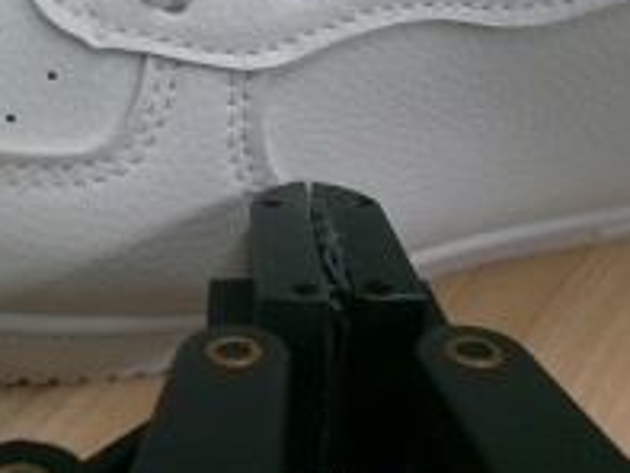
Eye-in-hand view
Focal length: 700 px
The estimated depth of the spot at pixel column 442, row 97 from the camera is 12.8 centimetres.
Seen from the camera, the spot at pixel column 20, row 27 lies at a depth of 10.0 centimetres.
Along the optical axis, the spot at pixel column 148, row 30 lies beyond the spot at pixel column 212, row 353 by 3.3 centimetres.
The depth of the spot at pixel column 46, row 170 is 10.5 centimetres.
